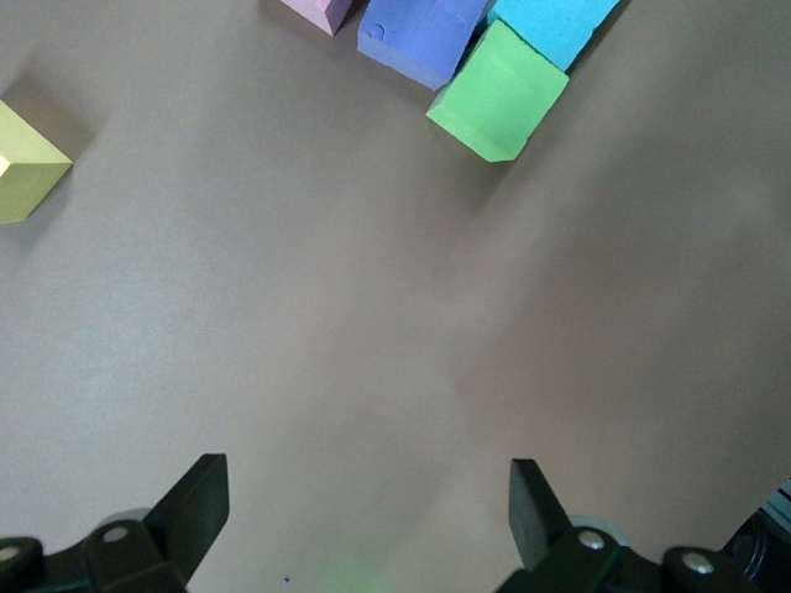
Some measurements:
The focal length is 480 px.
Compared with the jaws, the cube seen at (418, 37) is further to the right in the image.
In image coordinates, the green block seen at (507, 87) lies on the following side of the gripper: right.
